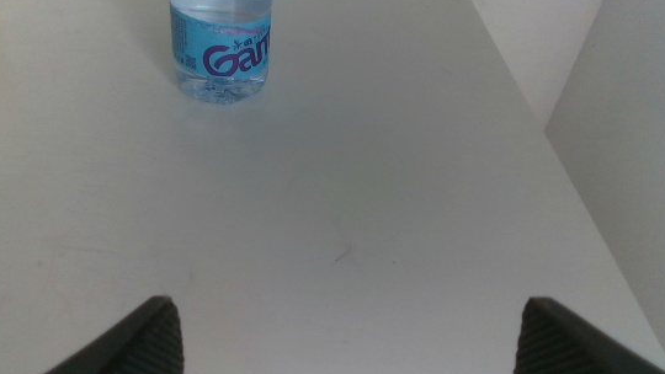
Operator: Which one is less deep in the scene, the spot at pixel <562, 322> or the spot at pixel <278, 175>?
Robot: the spot at pixel <562, 322>
Operator: Which one is less deep in the scene, the spot at pixel <230, 315> or the spot at pixel <317, 202>?
Robot: the spot at pixel <230, 315>
Operator: how far away is the spot at pixel <230, 315> from the spot at pixel <562, 322>
Roughly is fine.
Robot: 7 in
Operator: Distance between the spot at pixel <556, 219> and the spot at pixel <317, 202> please
Roughly is fine.
Robot: 6 in
Operator: Estimate how far the spot at pixel <302, 174> lies from the spot at pixel <455, 239> in the physical scene. Roughly is fine.
Robot: 4 in
